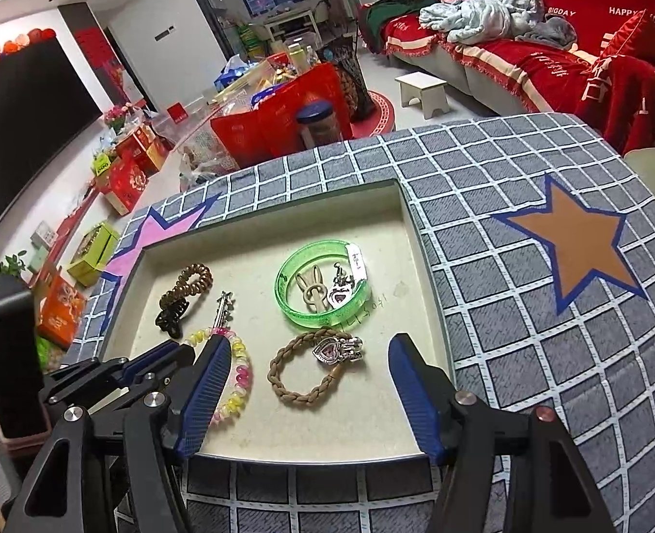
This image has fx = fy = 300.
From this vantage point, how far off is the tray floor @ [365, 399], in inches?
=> about 6.7 in
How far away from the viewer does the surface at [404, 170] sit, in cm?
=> about 30.9 cm
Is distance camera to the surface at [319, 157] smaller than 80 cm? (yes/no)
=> yes
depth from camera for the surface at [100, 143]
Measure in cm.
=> about 200.9 cm
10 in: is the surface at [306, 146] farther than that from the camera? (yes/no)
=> yes
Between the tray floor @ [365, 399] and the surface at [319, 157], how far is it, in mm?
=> about 293 mm
